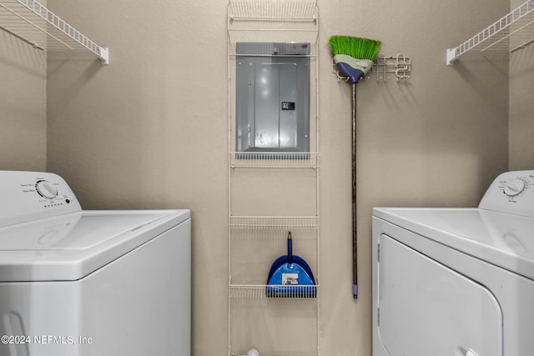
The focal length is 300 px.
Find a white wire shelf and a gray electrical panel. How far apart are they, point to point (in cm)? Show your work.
White wire shelf: at (274, 160), depth ≈ 154.0 cm
Gray electrical panel: at (272, 97), depth ≈ 152.5 cm
Gap across the image ≈ 32.0 cm
Depth gap = 154.0 − 152.5 = 1.5 cm
Total distance = √(gap across the image² + depth gap²) = √(32.0² + 1.5²) = 32.0 cm
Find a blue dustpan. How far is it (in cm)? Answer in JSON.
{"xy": [290, 277], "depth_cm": 146.3}
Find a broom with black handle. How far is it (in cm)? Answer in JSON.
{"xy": [353, 71], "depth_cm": 147.6}
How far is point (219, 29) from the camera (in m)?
1.529
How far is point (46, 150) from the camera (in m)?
1.536
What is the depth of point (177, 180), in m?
1.543
